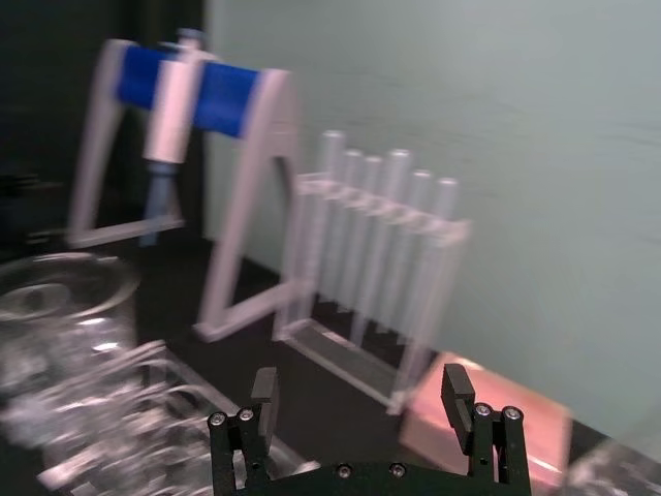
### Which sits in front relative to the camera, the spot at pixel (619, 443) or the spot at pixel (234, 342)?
The spot at pixel (619, 443)

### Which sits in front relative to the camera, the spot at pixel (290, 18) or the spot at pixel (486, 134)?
The spot at pixel (486, 134)

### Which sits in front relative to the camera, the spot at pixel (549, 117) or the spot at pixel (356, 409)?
The spot at pixel (356, 409)

